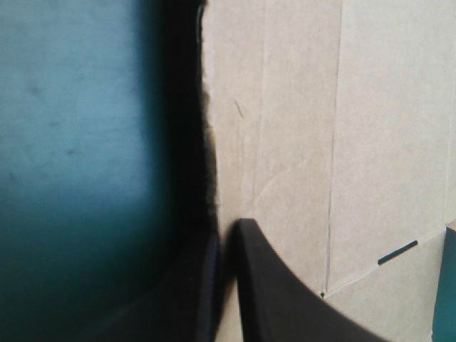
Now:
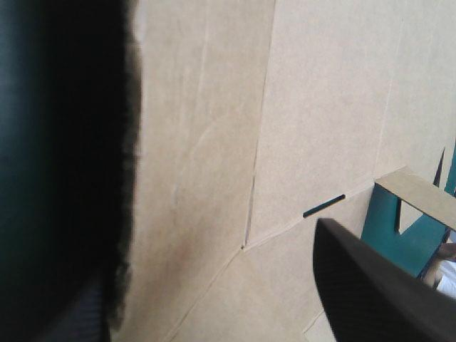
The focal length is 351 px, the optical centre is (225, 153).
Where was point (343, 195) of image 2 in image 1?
[416, 241]
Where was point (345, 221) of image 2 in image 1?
[421, 268]
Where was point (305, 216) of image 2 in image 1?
[380, 264]
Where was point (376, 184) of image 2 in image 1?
[448, 228]
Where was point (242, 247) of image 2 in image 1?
[322, 294]
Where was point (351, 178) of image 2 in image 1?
[422, 223]
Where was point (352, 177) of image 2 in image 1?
[423, 222]
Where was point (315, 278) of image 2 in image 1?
on the gripper
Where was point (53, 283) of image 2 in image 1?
on the gripper
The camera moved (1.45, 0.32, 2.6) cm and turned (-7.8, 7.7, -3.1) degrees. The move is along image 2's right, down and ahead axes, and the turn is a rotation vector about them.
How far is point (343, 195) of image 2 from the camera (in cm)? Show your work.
In image 1: (416, 241)
Lens distortion: small
Corrected for the turn = (416, 241) rotated by (7.8, -7.7, 3.1) degrees = (352, 196)
Parallax in x = 352 − 343 = 9 px, too small to triangulate
Depth by eye ≈ 27.0 cm
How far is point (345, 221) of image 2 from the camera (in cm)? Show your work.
In image 1: (421, 268)
Lens distortion: small
Corrected for the turn = (421, 268) rotated by (7.8, -7.7, 3.1) degrees = (353, 220)
Parallax in x = 353 − 345 = 8 px, too small to triangulate
Depth by eye ≈ 28.5 cm
